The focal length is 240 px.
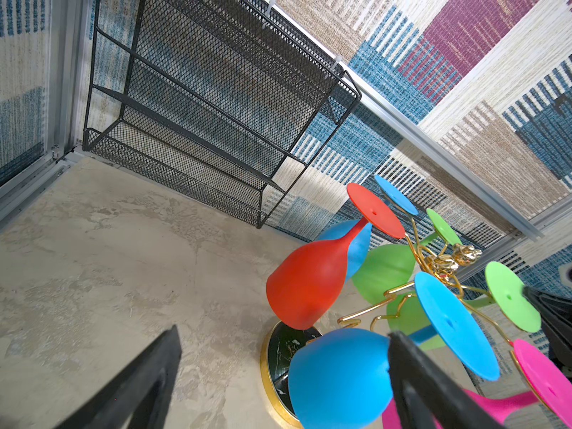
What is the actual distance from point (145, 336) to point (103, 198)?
25.1 cm

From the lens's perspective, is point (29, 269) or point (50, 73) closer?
point (29, 269)

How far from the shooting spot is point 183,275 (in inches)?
16.75

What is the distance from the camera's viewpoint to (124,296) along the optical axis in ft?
1.161

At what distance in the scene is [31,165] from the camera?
0.428m

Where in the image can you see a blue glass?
(339,379)

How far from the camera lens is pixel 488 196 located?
615mm

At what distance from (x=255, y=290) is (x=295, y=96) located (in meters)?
0.370

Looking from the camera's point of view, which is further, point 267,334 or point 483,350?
point 267,334

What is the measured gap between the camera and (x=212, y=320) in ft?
1.328

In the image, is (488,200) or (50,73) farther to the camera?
(488,200)

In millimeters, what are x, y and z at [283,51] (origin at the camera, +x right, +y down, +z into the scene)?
(-5, -260, 401)

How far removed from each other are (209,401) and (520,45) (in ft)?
2.524

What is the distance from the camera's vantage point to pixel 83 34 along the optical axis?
381mm

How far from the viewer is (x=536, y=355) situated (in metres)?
0.237

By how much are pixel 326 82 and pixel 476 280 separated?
84.9cm

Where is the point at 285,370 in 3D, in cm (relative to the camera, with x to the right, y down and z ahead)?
(-0.2, 23.7, 39.7)

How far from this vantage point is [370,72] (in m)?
0.463
